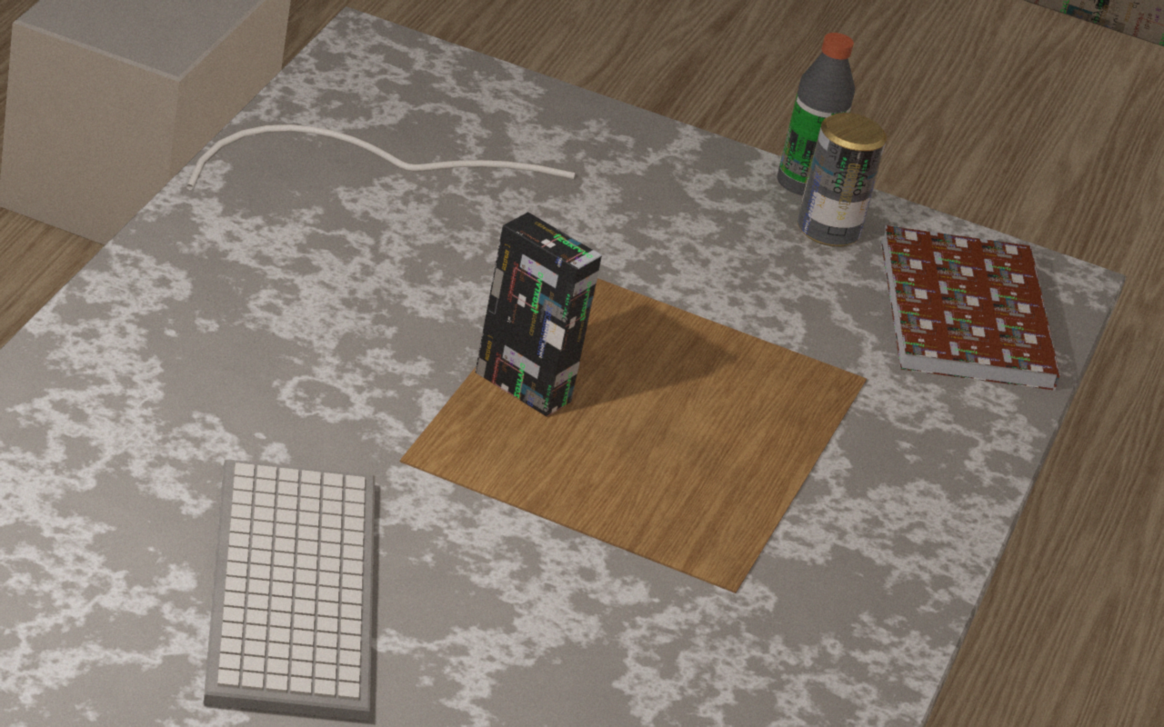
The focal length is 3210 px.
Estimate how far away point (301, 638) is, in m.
2.568
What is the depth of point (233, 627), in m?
2.564
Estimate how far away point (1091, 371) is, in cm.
447.1
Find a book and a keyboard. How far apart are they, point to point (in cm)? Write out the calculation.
Book: at (968, 308), depth ~ 312.5 cm
Keyboard: at (292, 592), depth ~ 261.7 cm
Gap in the image plane ~ 65.9 cm
Depth gap = 312.5 - 261.7 = 50.8 cm
Straight-line distance = sqrt(gap in the image plane**2 + depth gap**2) = sqrt(65.9**2 + 50.8**2) = 83.2 cm
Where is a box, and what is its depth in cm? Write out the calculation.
Pixel: (537, 313)
Edges: (488, 304), (586, 324)
Size in pixels = sqrt((586 - 488)**2 + (324 - 304)**2) = 100 px
Actual size ~ 9.4 cm
Depth = focal length * actual size / size in pixels = 3210 * 9.4 / 100 = 301.7 cm
